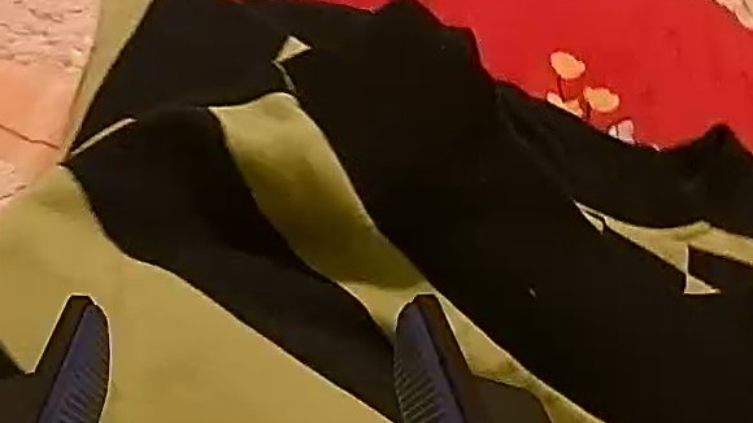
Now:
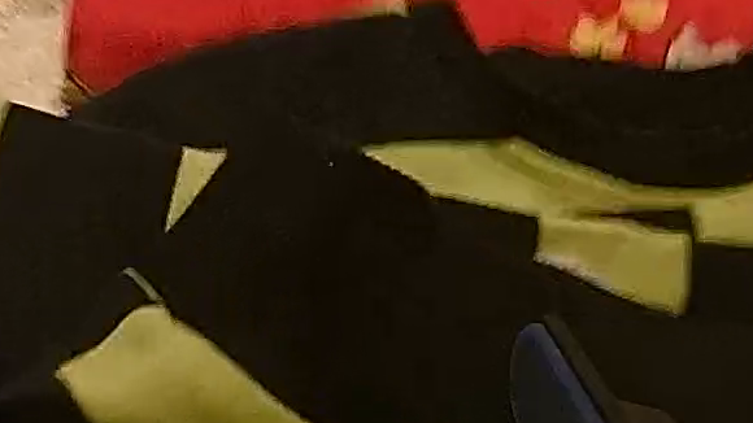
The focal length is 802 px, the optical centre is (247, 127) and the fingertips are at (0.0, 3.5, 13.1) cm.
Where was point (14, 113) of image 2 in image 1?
out of view
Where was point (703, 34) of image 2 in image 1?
[640, 130]
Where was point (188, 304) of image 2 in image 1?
[296, 105]
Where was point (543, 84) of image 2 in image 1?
[520, 109]
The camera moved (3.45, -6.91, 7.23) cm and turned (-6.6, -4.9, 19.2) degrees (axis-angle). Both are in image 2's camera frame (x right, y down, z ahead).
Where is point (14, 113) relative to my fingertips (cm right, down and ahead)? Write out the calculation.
In image 1: out of view, so can't triangulate
Depth ≈ 18.3 cm
Right of the camera ≈ -5.5 cm
Down from the camera ≈ -0.3 cm
Offset = (right, down, depth) - fingertips = (-5.5, -0.3, 18.3) - (0.0, 3.5, 13.1) = (-5.5, -3.8, 5.2) cm
Between the fingers? no
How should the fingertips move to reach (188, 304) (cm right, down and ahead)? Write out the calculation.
In image 1: (296, 105)
Lens distortion: small
Corrected for the turn = (296, 105) rotated by (6.6, 4.9, -19.2) degrees = (339, -14)
Parallax in y = -14 - 304 = -318 px
Pixels from centre = -14 - 127 = -141 px
Depth = (focal length × move down - pixels from centre × move ahead) / parallax = (802 × (-6.91) - (-141) × 7.23) / (-318) = (-5541.82 - (-1019.43)) / (-318) = -4522.39 / (-318) = 14.2 cm
Right of the camera = (x - centre x) × depth / focal length = (188 - 247) × 14.2 / 802 = -1.0 cm
Down from the camera = (y - centre y) × depth / focal length = (304 - 127) × 14.2 / 802 = 3.1 cm
Offset = (right, down, depth) - fingertips = (-1.0, 3.1, 14.2) - (0.0, 3.5, 13.1) = (-1.0, -0.4, 1.1) cm
Between the fingers? maybe
